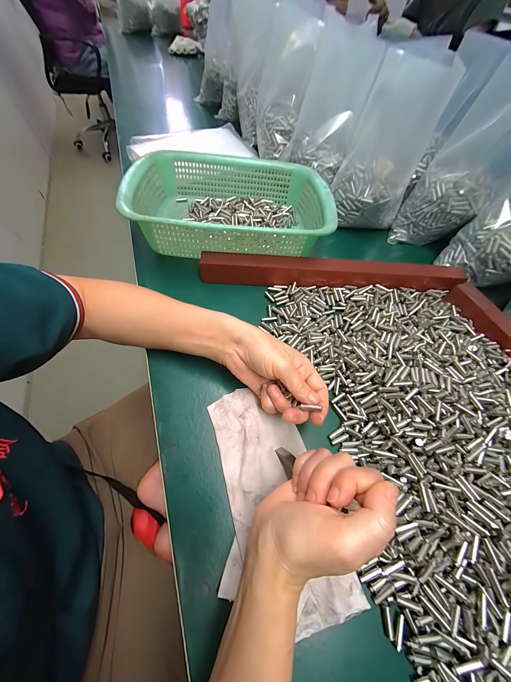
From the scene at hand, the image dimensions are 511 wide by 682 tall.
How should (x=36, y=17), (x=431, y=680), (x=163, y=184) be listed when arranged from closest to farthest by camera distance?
(x=431, y=680) < (x=163, y=184) < (x=36, y=17)

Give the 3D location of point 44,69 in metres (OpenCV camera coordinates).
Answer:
(-1.342, -1.725, 1.496)

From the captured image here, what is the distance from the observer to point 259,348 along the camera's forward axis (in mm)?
222

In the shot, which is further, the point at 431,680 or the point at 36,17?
the point at 36,17

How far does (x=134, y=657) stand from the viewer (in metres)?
0.297

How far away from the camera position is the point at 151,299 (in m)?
0.270

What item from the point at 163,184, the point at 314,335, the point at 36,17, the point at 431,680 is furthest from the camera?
the point at 36,17

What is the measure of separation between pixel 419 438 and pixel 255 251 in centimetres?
29.8

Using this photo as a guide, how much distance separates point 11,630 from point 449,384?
40.1 centimetres

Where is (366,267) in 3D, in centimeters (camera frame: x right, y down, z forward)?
(16.5, -10.9, 35.0)

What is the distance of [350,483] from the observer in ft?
0.512

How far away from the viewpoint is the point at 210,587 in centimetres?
19.0

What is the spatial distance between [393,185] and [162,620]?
0.741 metres

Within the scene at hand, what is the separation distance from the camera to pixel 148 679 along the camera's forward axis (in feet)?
0.922

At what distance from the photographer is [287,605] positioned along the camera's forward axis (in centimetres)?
14.0

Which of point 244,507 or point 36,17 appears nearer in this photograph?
point 244,507

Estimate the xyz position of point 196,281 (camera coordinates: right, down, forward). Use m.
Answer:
(-0.101, -0.102, 0.402)

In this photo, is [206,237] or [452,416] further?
[206,237]

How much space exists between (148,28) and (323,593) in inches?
72.75

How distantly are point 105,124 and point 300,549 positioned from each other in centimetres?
284.1

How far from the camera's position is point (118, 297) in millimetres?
267

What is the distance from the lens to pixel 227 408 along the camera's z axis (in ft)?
0.854

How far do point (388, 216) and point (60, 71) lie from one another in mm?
2357
